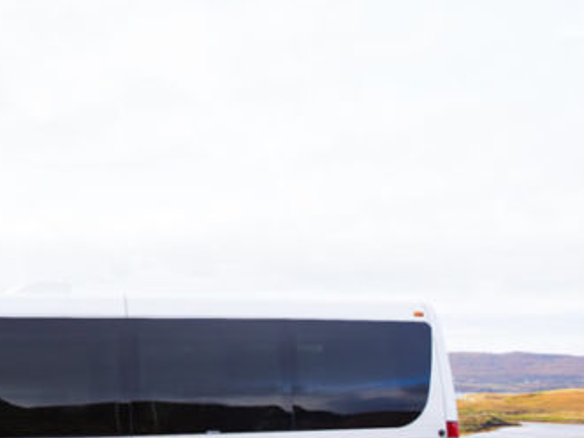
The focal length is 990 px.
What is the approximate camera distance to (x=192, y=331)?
10.5m

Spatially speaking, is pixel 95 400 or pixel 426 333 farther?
pixel 426 333

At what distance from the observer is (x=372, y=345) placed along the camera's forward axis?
37.2 ft

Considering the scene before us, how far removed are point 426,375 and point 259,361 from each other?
6.90 feet

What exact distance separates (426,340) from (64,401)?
14.3 ft

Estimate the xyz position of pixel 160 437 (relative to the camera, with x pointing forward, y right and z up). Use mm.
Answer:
(10041, -1352, -2264)

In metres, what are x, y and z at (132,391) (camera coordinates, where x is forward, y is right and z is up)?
(10.05, -1.65, -1.79)

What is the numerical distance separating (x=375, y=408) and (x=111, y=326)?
3153 mm

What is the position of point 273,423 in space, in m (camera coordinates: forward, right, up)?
(10.61, -0.20, -2.22)

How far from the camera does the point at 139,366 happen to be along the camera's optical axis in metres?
10.2

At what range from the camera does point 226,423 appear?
34.1 feet

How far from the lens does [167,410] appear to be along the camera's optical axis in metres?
10.1

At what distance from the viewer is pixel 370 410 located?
36.4 ft

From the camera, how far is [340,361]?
437 inches

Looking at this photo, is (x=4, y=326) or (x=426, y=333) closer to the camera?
(x=4, y=326)

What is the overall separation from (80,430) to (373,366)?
343 cm

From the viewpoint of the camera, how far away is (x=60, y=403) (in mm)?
9729

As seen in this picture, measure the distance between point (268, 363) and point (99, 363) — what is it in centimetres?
187

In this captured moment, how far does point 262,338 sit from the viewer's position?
10.8 m

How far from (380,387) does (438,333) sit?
1100 millimetres
